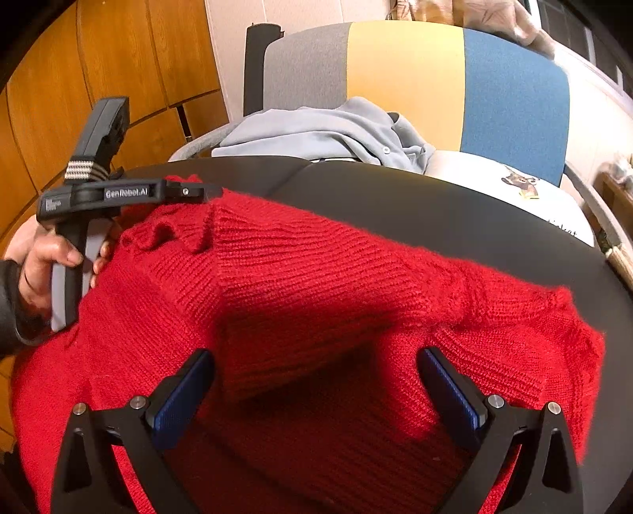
**Question:** The spot at pixel x=123, y=320 — depth? Roughly is fine.
**Answer:** I'd say 13 centimetres.

**Question:** Let me know how far beyond the spot at pixel x=373, y=320 the spot at pixel x=459, y=237 sits along the viewing direction. Roughly is fine.
**Answer:** Something like 8 centimetres.

**Question:** Tell me the distance from the viewpoint to the spot at pixel x=132, y=169. Roughly is fine.
**Answer:** Close to 58 centimetres.

**Question:** Out of the spot at pixel x=196, y=129 and the spot at pixel x=400, y=76, which one is the farther away?
**Answer:** Farther: the spot at pixel x=196, y=129

**Question:** Give me the range from the camera to the spot at pixel x=356, y=341. Roughly is fine.
**Answer:** The camera is 10 centimetres from the spot at pixel x=356, y=341.

